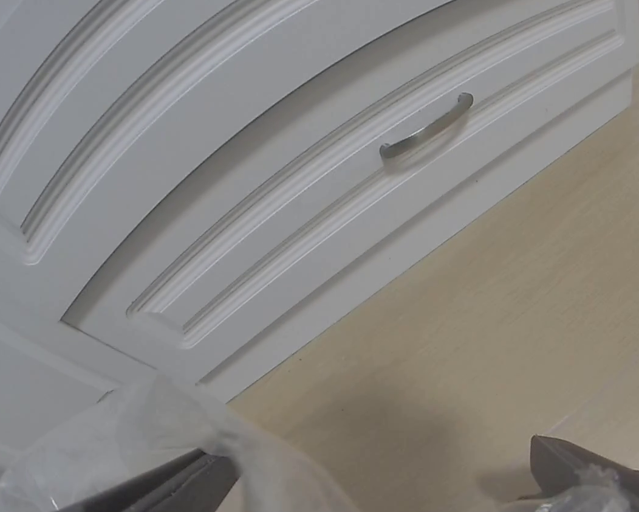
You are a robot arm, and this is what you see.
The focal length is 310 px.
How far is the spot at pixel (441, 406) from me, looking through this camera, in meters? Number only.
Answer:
0.275
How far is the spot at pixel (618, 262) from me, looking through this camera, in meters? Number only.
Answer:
0.243
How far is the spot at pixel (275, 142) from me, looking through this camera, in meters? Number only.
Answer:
0.255
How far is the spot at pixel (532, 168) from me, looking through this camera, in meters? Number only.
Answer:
0.362
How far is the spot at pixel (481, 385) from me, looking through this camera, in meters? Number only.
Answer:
0.264
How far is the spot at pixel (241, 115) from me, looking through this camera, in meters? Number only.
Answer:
0.224
